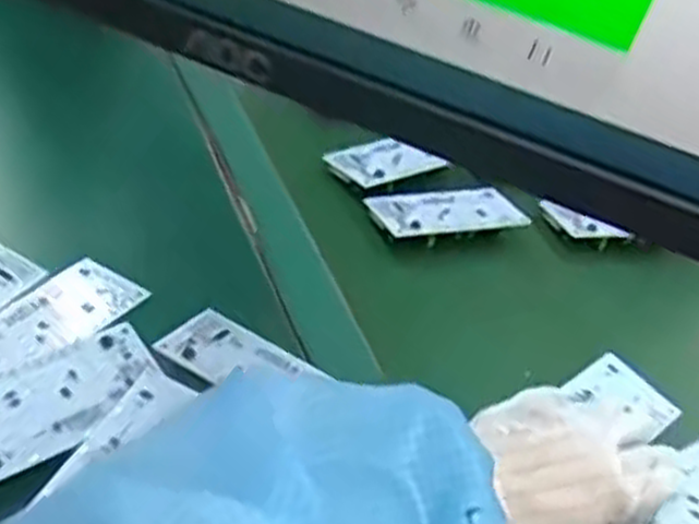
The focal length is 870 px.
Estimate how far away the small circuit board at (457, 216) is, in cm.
65.8
